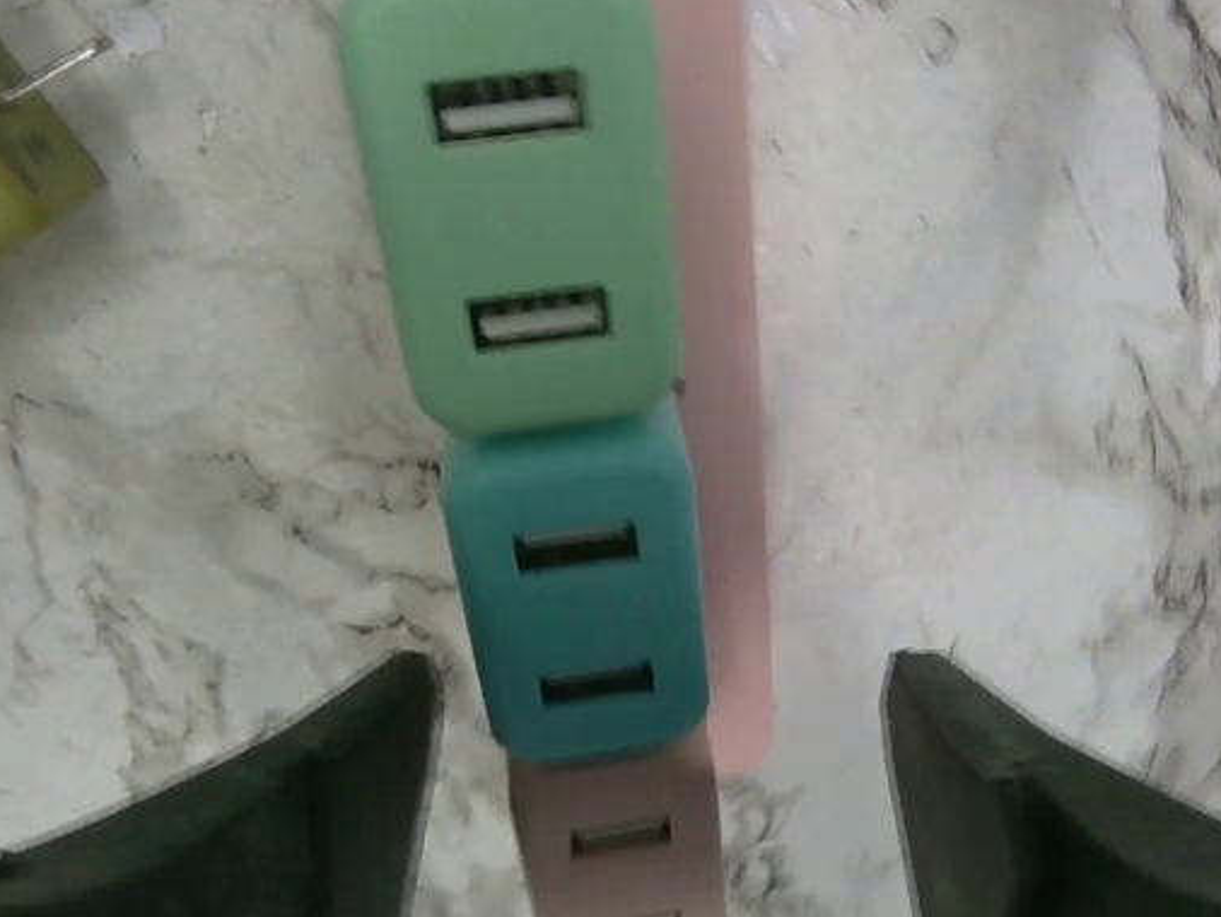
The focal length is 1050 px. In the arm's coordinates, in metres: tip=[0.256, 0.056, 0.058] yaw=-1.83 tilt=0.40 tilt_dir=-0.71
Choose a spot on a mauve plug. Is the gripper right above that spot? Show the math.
Mauve plug: at (623, 882)
Spot straight below the gripper: (664, 666)
Gap right in the image: about -0.009 m
Gap up in the image: about -0.015 m
Image right, in the arm's axes = (cos(yaw), sin(yaw)) = (cos(-1.83), sin(-1.83)) = (-0.256, -0.967)
Image up, in the arm's axes = (-sin(yaw), cos(yaw)) = (0.967, -0.256)
Move = gap right * image right + gap up * image up = -0.009 * (-0.256, -0.967) + (-0.015) * (0.967, -0.256) = (-0.012, 0.013) m
New position = tip + move = (0.256, 0.056) + (-0.012, 0.013) = (0.244, 0.069) m
Distance to move = sqrt((-0.012)^2 + 0.013^2) = 0.018 m
Lined up (within 0.02 m)? 0.018 < 0.02, so yes
